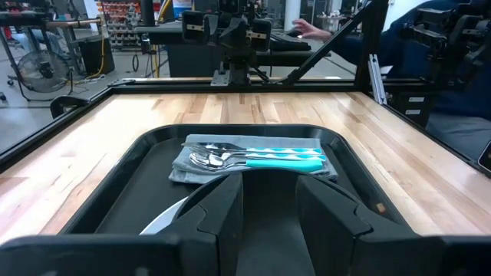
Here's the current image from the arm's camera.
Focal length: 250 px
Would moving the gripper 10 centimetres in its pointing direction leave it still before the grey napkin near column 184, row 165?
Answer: Yes
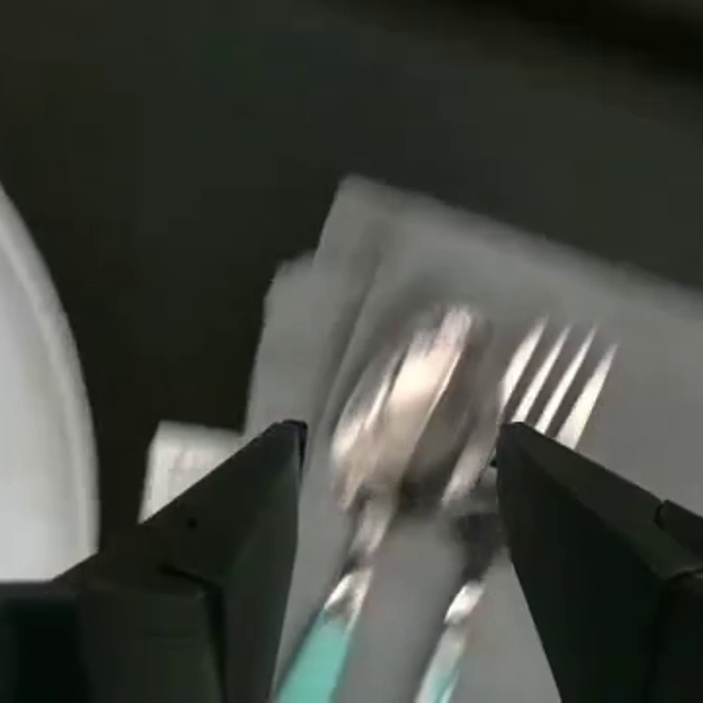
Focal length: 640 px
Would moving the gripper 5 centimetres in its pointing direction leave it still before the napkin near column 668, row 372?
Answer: Yes
